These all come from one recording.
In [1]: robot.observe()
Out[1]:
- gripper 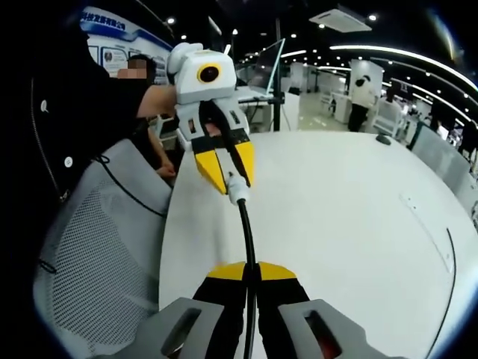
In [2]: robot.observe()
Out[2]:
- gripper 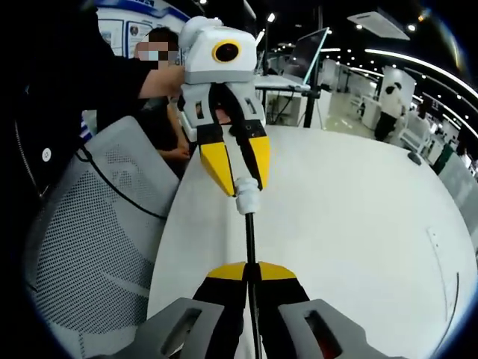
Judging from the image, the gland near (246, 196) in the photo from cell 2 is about 2.9 centimeters long.
